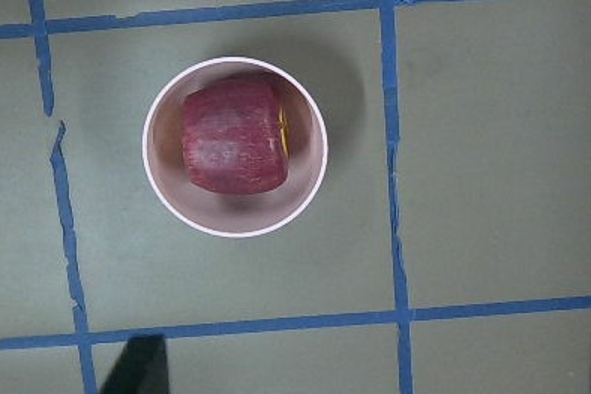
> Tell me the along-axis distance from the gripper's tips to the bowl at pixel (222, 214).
About 30.7 centimeters
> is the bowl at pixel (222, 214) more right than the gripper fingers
No
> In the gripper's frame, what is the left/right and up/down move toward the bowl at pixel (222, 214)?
Left: 8.3 centimeters, down: 5.5 centimeters
